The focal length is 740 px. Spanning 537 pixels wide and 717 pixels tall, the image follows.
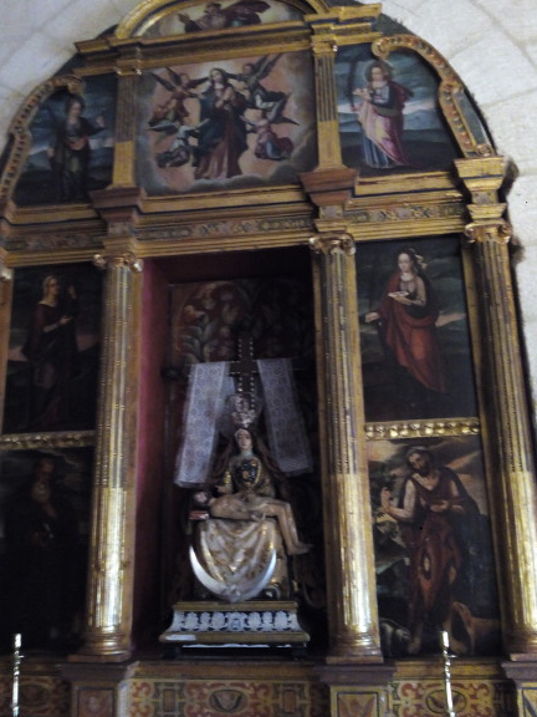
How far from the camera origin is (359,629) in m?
5.40

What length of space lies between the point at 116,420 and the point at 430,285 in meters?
2.86

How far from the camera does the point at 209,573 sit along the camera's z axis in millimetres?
5957

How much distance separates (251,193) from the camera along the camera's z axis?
6.54 m

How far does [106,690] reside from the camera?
5.38 meters

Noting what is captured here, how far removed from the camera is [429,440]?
19.4 ft

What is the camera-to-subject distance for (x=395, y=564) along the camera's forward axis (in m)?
5.73

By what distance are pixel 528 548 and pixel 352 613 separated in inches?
53.9

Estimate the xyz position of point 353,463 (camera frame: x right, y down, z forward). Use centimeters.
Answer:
(66, 81, 573)

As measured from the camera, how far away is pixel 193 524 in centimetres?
640

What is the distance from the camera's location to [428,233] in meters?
6.33

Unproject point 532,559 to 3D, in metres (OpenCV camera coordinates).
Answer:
(1.92, 1.46, 5.40)

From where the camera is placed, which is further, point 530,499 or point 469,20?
point 469,20

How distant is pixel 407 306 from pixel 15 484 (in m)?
3.66

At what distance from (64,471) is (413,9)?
17.4ft

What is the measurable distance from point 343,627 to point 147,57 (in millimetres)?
5453

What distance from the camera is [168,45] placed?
711 centimetres

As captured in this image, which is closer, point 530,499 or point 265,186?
point 530,499

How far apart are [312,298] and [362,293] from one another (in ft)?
2.51

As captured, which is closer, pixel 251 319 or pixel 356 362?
pixel 356 362

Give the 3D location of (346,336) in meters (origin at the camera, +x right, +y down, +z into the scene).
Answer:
(0.63, -0.18, 6.05)
